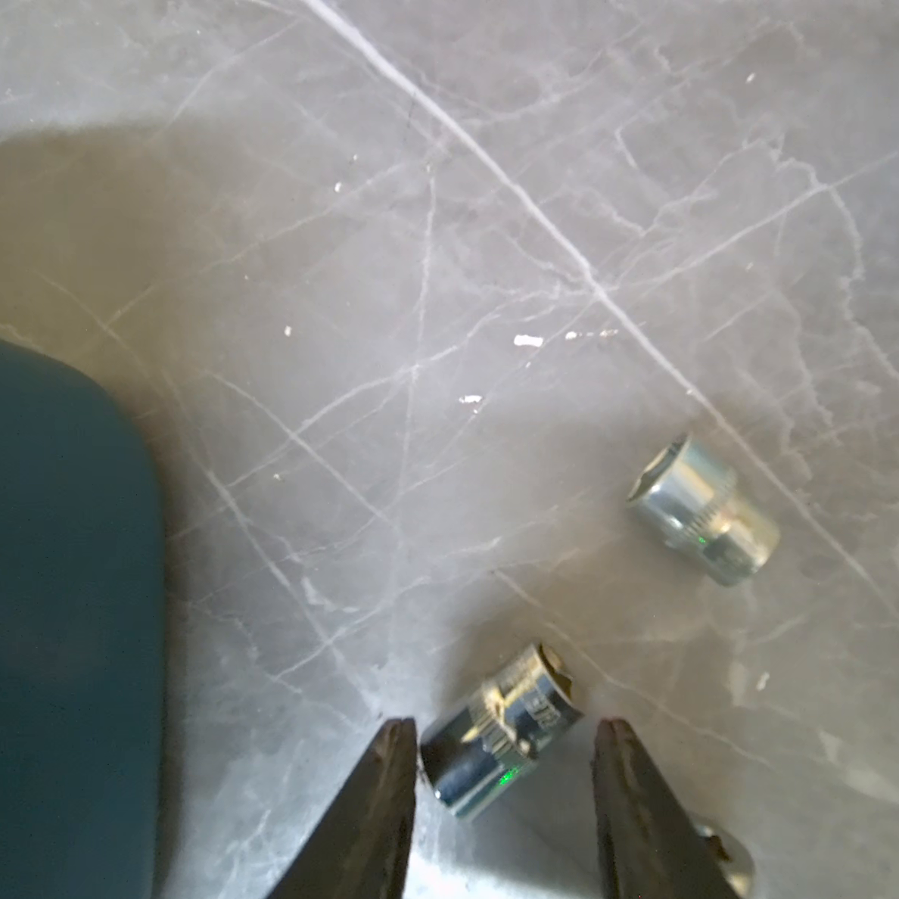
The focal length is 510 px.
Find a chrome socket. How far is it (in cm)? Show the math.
Pixel: (689, 496)
Endpoints: (673, 547), (739, 481)
Size in the image = √((739 − 673)² + (547 − 481)²) = 93 px
Actual size ≈ 1.6 cm
Distance from the camera = focal length × actual size / size in the image = 510 × 1.6 / 93 = 8.8 cm
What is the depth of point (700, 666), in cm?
10.2
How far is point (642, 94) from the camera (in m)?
0.114
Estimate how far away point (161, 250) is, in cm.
13.1
